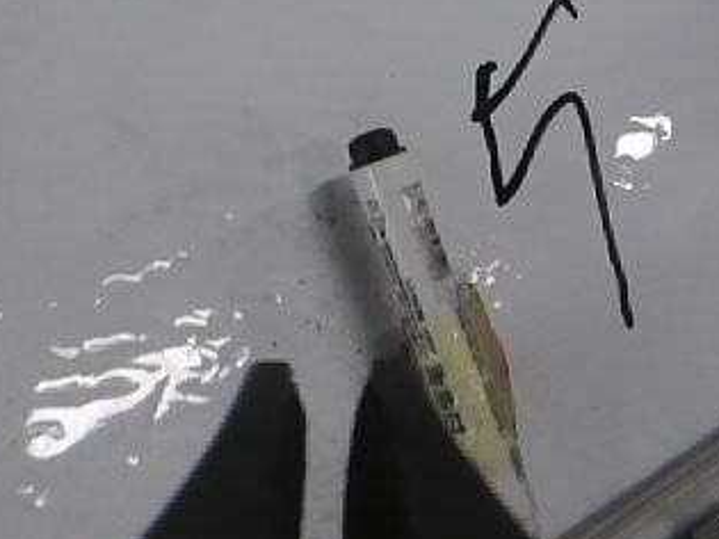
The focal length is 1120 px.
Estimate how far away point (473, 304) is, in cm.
29.9
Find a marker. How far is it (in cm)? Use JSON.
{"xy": [455, 346], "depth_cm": 28.5}
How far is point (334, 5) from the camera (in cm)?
31.8
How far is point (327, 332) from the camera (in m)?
0.299
